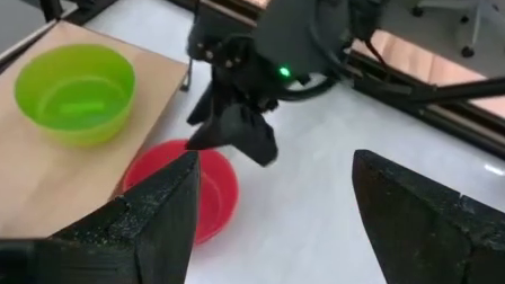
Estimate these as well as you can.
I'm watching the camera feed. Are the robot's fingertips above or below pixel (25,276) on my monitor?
above

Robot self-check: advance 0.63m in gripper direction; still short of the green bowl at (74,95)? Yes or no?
no

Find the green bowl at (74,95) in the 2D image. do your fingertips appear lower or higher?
lower

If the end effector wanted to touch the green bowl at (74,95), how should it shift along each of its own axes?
0.209m left; 0.079m down; 0.305m forward

